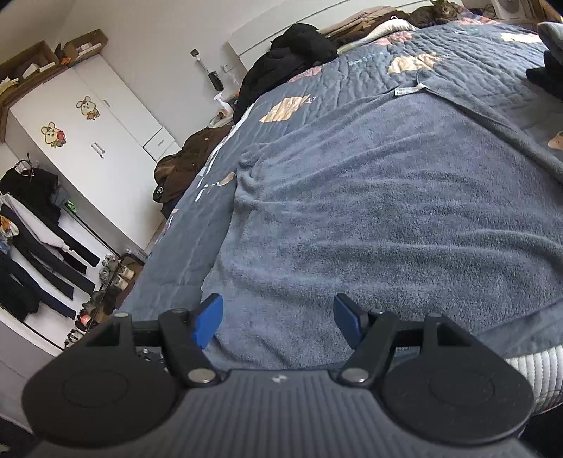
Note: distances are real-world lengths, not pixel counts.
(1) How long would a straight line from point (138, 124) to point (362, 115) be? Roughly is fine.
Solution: 2.3 meters.
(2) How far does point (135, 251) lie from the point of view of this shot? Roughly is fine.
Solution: 1.9 meters.
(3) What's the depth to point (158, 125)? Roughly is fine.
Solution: 2.2 meters.
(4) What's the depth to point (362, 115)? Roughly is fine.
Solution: 0.6 meters.
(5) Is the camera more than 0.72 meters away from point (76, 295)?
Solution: Yes.
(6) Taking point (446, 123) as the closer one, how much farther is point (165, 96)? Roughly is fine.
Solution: 1.7 meters.
